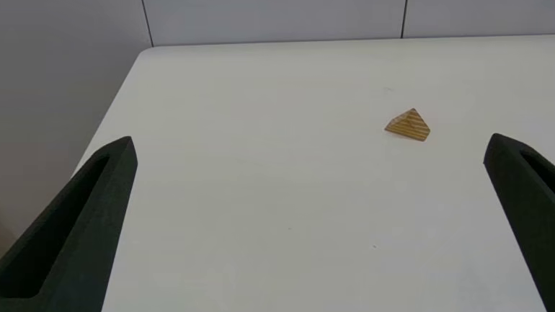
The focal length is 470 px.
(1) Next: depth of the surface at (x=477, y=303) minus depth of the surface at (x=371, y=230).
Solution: about -6.3 centimetres
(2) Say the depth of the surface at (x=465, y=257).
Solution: about 39.7 centimetres
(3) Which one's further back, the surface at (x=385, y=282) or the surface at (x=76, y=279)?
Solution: the surface at (x=385, y=282)
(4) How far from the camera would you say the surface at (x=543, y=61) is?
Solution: about 65.8 centimetres
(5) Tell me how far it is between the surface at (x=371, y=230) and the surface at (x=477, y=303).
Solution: about 10.7 centimetres
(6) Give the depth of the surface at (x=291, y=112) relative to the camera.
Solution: about 57.8 centimetres
